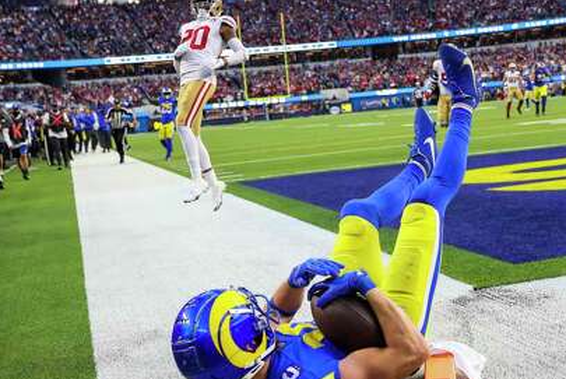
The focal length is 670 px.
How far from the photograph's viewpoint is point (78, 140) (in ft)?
104

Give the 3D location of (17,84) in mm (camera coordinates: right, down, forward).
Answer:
(-21737, -8540, 54792)

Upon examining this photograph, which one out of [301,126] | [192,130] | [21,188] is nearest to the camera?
[192,130]

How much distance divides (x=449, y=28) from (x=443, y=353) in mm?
62168

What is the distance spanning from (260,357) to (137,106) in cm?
5105

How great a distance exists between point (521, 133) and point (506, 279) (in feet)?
42.9

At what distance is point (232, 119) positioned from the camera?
47.9m

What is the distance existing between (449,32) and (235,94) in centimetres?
2070

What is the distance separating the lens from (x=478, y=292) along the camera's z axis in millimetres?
4272

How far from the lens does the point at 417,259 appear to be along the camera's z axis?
3078 millimetres

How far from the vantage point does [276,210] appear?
8299 mm

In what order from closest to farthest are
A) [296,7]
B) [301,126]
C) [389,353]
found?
[389,353]
[301,126]
[296,7]

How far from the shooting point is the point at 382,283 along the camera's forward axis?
3399 millimetres

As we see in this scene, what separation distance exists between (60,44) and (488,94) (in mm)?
34499

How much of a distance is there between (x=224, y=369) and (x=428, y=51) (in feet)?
214

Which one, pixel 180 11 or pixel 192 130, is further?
pixel 180 11

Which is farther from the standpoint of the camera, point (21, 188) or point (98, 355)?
point (21, 188)

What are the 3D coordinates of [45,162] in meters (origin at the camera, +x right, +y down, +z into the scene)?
(-8.40, -0.93, 23.51)

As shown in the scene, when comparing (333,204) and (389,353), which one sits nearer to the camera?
(389,353)

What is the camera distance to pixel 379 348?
2661 mm

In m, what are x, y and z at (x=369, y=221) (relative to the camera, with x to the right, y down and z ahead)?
(0.44, 0.17, 3.41)

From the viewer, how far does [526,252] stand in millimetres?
5104

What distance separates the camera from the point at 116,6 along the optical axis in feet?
200
